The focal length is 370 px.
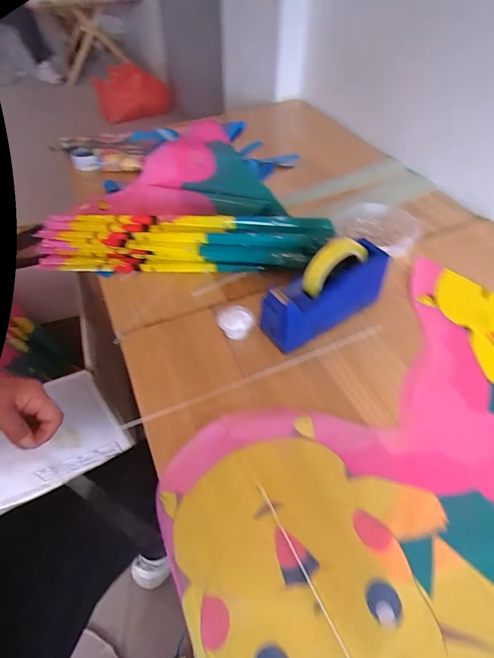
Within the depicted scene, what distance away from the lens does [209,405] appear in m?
0.506

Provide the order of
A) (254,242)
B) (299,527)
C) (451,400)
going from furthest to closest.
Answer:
(254,242) > (451,400) > (299,527)

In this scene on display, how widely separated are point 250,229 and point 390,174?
17.54 inches

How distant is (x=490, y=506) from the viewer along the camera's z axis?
41.8 centimetres

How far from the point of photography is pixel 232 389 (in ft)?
1.715

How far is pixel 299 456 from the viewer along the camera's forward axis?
459 millimetres

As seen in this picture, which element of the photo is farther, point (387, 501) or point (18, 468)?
point (18, 468)

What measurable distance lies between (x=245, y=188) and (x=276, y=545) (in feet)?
2.302

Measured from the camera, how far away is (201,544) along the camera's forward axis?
1.348 ft

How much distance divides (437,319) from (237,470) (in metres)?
0.395

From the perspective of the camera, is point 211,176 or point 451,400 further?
point 211,176

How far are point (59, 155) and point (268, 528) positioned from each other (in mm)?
2576

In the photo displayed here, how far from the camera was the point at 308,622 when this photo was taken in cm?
35.1

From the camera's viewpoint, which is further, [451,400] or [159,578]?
[159,578]

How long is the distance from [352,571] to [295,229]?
1.714ft

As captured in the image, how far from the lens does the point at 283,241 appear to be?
65.0cm

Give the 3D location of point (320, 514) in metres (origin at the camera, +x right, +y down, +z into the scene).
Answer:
(0.082, 0.208, 0.415)

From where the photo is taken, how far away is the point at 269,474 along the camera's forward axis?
0.444m

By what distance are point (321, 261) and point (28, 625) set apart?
529 millimetres

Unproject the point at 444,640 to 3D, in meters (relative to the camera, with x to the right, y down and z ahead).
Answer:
(0.183, 0.289, 0.344)

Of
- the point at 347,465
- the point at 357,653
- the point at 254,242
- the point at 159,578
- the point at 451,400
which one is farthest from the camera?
the point at 159,578

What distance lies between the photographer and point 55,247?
747mm

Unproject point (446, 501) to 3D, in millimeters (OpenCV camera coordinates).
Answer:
(228, 196, 422)
